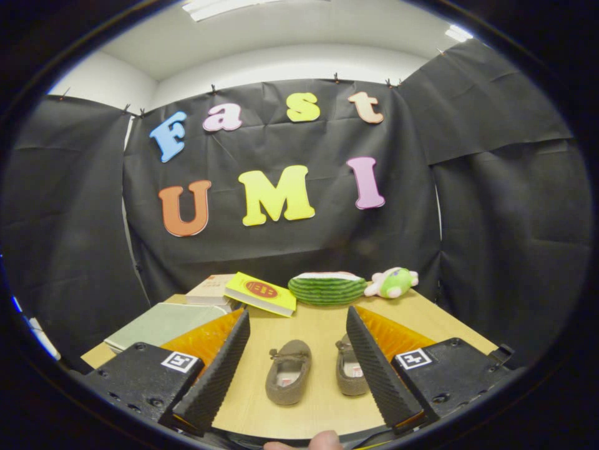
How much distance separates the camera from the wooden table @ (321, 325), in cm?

Depth: 57.3 centimetres.

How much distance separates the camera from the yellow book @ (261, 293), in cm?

Depth: 68.5 centimetres.

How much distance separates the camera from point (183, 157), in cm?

Depth: 91.0 centimetres.

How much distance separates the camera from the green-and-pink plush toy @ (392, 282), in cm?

Depth: 63.0 centimetres.

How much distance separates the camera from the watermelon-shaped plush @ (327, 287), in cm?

Depth: 67.5 centimetres.

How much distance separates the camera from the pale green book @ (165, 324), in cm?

Depth: 39.2 centimetres.

